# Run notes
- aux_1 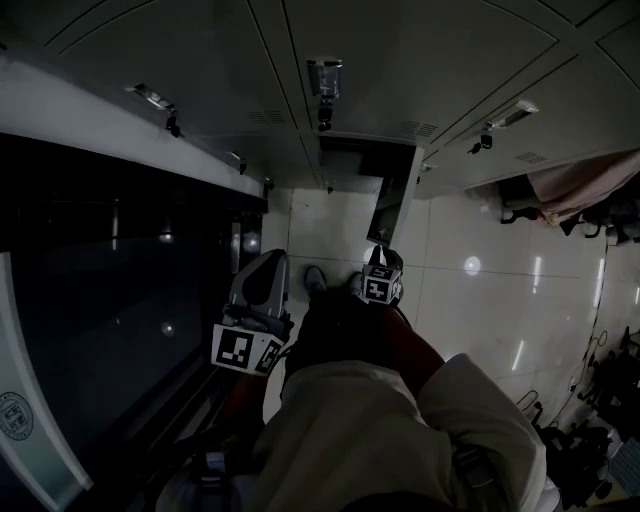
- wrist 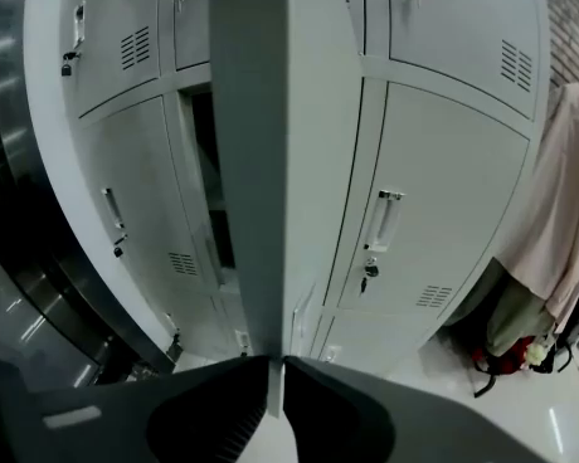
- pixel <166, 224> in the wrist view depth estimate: 35.0 centimetres.
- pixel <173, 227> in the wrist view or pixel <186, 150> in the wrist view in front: Pixel <186, 150> in the wrist view.
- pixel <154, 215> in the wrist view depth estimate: 34.4 centimetres.
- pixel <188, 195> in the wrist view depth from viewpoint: 32.0 centimetres.
